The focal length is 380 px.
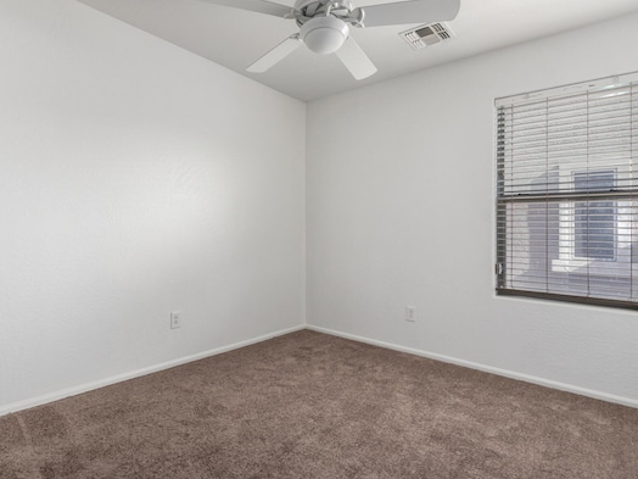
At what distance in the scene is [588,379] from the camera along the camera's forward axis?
2614 mm

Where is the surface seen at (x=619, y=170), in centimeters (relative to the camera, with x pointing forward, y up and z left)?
(257, 45, -192)

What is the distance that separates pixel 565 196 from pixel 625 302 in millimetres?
768

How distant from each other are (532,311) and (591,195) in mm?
872

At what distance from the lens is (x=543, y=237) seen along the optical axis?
2.87 metres

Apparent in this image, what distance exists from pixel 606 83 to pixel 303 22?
6.77 feet

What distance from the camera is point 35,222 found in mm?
2143

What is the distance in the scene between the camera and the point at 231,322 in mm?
3371

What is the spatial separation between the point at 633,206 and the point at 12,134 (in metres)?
3.75

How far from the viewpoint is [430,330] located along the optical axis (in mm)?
3288

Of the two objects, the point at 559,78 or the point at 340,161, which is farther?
the point at 340,161

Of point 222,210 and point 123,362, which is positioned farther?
point 222,210

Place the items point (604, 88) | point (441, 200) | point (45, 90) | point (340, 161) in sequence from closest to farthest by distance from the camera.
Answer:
point (45, 90)
point (604, 88)
point (441, 200)
point (340, 161)

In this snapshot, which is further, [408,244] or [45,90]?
[408,244]

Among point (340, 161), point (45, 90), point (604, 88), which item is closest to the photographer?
point (45, 90)

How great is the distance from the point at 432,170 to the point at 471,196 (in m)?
0.39

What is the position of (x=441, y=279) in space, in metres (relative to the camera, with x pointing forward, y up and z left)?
(3.24, -0.33, -1.01)

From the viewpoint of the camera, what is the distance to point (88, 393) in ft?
7.69

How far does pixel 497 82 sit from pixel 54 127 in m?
3.07

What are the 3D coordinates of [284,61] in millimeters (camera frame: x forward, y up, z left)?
(3098, 1448, 290)

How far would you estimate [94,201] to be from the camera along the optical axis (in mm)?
2410

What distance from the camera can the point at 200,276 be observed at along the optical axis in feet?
10.1

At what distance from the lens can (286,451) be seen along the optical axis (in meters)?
1.82
